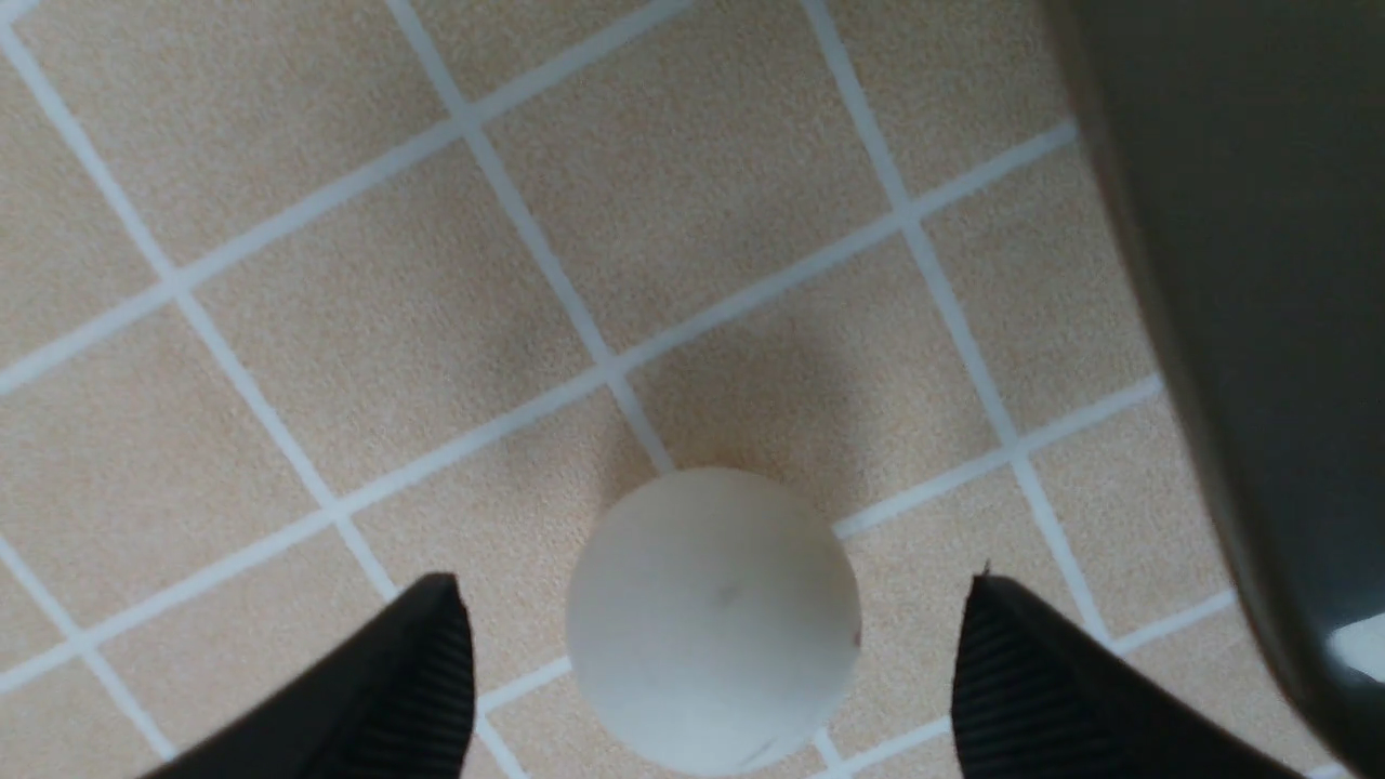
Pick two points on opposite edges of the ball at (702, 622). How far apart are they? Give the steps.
Actual size ~ 3.6 cm
Edge pixels: (567, 622), (859, 622)
Apparent size = 859 - 567 = 292 px
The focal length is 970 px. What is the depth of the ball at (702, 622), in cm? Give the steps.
Depth = focal length * actual size / apparent size = 970 * 3.6 / 292 = 12.0 cm
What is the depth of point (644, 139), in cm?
13.0
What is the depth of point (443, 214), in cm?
13.2
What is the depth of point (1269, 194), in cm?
12.9
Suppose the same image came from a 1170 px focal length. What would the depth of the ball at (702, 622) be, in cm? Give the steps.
Depth = focal length * actual size / apparent size = 1170 * 3.6 / 292 = 14.4 cm
